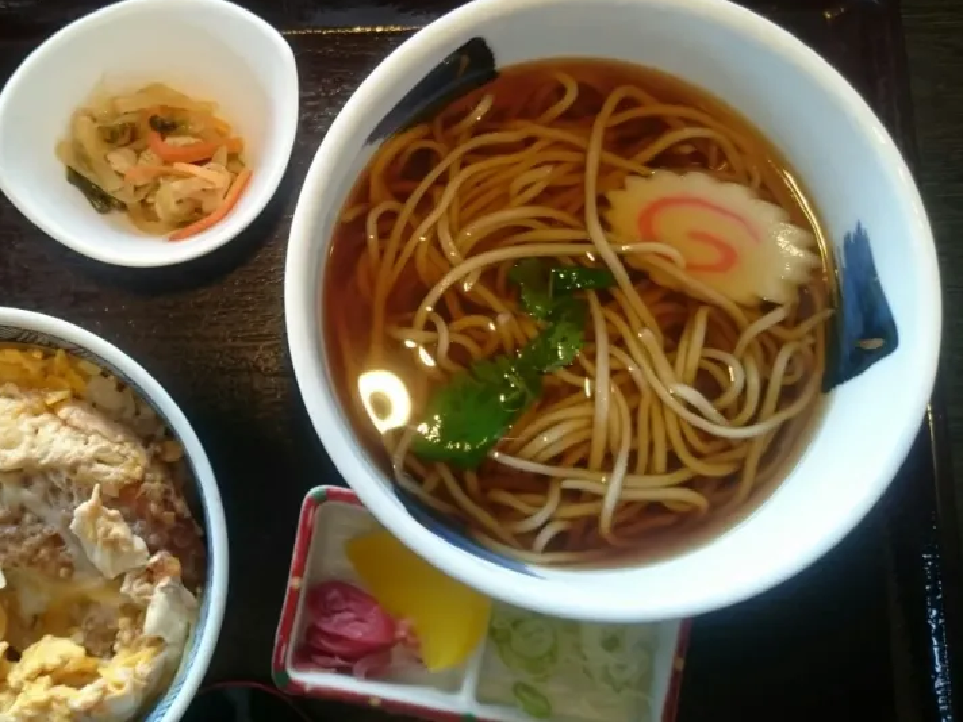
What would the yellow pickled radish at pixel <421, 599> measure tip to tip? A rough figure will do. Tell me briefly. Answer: Best guess, 2 in.
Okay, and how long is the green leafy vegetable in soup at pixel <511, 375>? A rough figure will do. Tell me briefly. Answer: About 3 in, I think.
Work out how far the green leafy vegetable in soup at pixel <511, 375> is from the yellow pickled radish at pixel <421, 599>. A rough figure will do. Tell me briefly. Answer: Roughly 3 in in a straight line.
